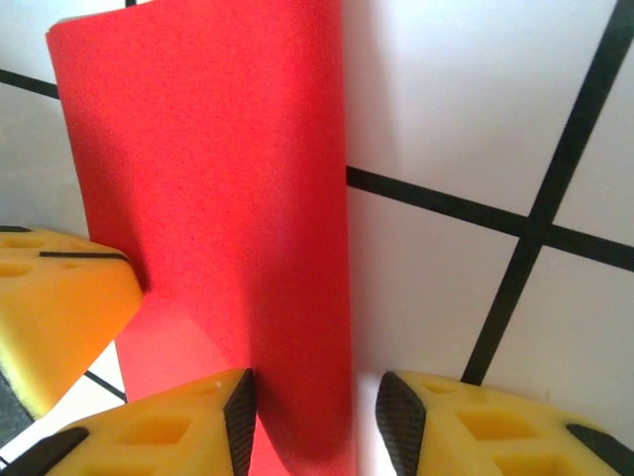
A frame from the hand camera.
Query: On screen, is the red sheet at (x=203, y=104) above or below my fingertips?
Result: above
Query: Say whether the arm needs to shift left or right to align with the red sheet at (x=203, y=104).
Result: left
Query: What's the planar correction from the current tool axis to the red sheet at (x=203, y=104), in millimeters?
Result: 28 left, 61 up
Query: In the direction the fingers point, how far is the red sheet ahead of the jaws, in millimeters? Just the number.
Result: 25
